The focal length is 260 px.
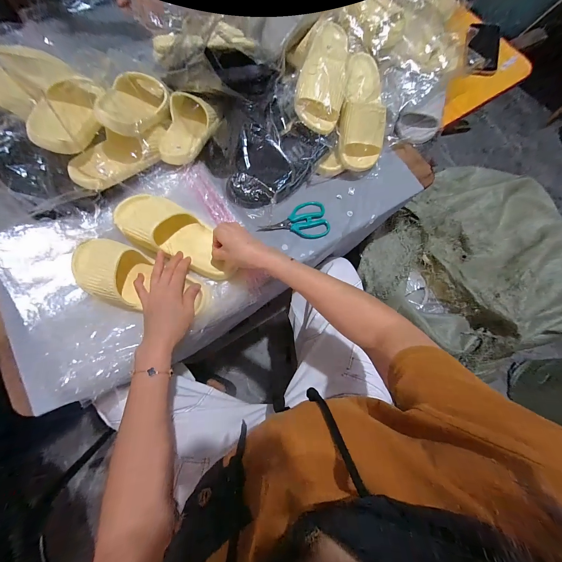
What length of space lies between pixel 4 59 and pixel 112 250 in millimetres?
503

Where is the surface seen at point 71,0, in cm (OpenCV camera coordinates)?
(-65.0, -86.7, 79.1)

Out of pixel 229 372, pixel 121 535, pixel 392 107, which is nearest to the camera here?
pixel 121 535

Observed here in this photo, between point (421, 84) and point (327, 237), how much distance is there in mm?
401

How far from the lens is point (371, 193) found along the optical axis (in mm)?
590

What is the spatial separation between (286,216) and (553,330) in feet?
2.681

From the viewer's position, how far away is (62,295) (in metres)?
0.469

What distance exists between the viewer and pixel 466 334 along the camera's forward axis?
75.9 centimetres

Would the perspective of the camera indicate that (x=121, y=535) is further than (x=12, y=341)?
No

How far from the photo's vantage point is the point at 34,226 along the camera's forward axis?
0.466 metres

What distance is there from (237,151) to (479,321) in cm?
81.1

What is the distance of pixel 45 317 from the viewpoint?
1.483 ft

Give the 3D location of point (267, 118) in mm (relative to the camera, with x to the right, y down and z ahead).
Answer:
(-28, -347, 546)

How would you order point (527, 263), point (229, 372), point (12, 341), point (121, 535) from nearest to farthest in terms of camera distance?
point (121, 535)
point (12, 341)
point (527, 263)
point (229, 372)

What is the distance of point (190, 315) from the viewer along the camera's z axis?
0.442 meters

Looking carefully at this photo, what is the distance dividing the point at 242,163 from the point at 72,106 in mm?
296

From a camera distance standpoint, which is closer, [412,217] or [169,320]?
[169,320]

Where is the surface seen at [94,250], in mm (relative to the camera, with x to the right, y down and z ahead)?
(-353, -58, 483)

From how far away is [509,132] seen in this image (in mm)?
1569

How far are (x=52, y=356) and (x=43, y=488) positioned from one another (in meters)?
0.528

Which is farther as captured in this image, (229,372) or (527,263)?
(229,372)

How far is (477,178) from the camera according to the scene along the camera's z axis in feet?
2.806

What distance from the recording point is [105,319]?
1.531 feet
